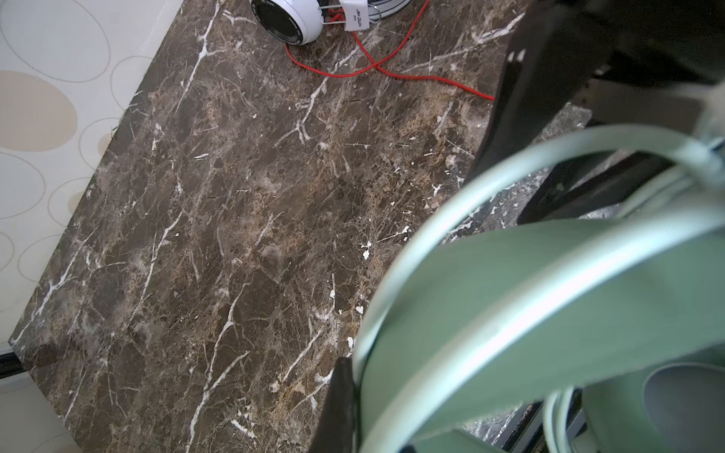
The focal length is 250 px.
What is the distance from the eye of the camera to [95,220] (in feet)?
1.433

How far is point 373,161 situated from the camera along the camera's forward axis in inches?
12.72

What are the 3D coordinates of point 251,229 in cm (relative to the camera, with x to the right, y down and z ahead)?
(-15.3, 0.4, 35.9)

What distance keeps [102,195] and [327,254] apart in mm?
426

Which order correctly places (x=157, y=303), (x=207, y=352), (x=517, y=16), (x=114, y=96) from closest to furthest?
(x=517, y=16)
(x=207, y=352)
(x=157, y=303)
(x=114, y=96)

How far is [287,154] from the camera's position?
35.4cm

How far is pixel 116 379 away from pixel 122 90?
0.441m

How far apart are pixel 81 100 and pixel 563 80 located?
2.000ft

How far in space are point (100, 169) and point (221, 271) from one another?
1.014 ft

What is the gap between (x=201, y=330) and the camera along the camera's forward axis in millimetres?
366

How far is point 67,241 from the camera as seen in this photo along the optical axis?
0.451 metres

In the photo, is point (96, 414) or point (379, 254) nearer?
point (379, 254)

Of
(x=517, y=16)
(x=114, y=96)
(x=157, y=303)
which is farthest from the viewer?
(x=114, y=96)

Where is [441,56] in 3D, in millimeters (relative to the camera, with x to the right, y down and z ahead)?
(102, -196, 312)

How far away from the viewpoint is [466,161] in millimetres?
295

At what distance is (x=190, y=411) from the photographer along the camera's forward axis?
0.359m

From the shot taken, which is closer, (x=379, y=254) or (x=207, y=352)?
(x=379, y=254)

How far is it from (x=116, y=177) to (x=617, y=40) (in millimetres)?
607

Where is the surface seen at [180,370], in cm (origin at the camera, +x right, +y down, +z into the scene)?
(-26.0, 19.6, 36.9)

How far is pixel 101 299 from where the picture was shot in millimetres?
419

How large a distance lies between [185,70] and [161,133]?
0.340ft

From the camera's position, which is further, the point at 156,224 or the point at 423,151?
the point at 156,224

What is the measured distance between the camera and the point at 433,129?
0.308 metres
